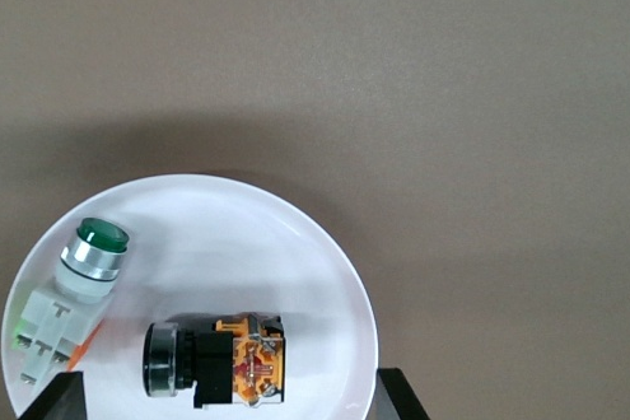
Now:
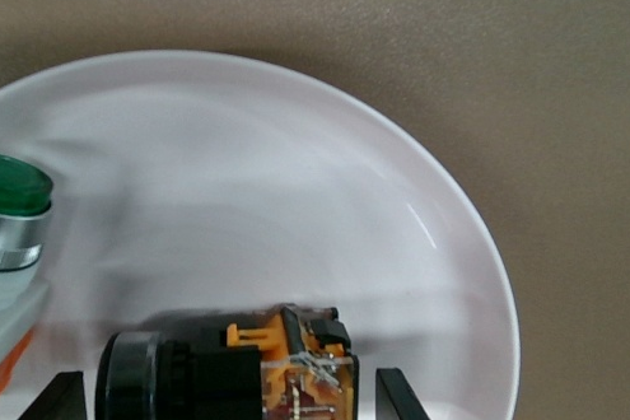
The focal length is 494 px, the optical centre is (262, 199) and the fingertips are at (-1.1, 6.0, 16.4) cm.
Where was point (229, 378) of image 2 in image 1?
[215, 347]
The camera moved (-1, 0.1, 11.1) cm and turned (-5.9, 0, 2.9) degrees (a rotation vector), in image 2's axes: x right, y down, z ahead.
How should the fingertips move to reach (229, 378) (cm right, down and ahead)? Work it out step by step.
In image 1: (215, 347)
Lens distortion: small
Without the rotation = (215, 347) rotated by (5.9, 0, -2.9) degrees = (222, 295)
Shift in y = 295 - 378 = -83 px
Pixels from centre = 295 - 199 = 96 px
Depth = (focal length * move down - pixels from centre * move ahead) / shift = (494 * 0.1 - 96 * 11.1) / (-83) = (49.4 - 1065.6) / (-83) = -1016.2 / (-83) = 12.2 cm
Right of the camera = (x - centre x) * depth / focal length = (229 - 262) * 12.2 / 494 = -0.8 cm
Down from the camera = (y - centre y) * depth / focal length = (378 - 199) * 12.2 / 494 = 4.4 cm
Offset = (right, down, depth) - fingertips = (-0.8, 4.4, 12.2) - (-1.1, 6.0, 16.4) = (0.3, -1.6, -4.2) cm
If I closed now, would that point be between the fingertips? no
